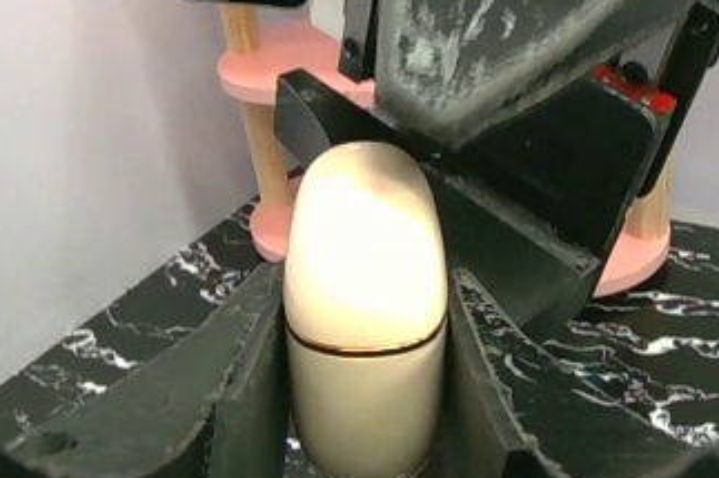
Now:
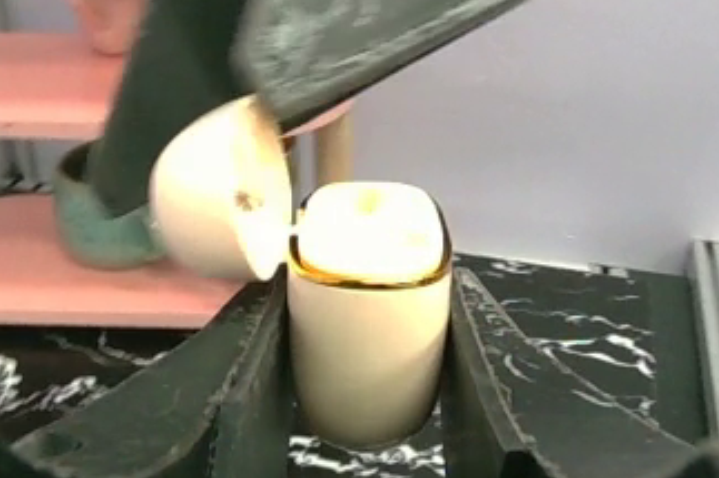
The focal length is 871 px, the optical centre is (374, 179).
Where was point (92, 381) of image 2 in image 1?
hidden
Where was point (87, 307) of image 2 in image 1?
hidden
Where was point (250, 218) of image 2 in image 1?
moved
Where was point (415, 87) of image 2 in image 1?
out of view
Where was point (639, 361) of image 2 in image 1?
out of view
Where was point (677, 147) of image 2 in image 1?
out of view
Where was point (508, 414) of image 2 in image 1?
on the gripper
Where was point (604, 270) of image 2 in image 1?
out of view
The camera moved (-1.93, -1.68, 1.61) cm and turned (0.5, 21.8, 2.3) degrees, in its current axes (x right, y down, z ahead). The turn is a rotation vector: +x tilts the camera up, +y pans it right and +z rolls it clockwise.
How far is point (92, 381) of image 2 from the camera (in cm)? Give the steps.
In image 1: hidden, so can't triangulate
Estimated depth ≈ 65.4 cm
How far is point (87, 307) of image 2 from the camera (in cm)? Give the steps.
In image 1: hidden, so can't triangulate
Estimated depth ≈ 69.4 cm
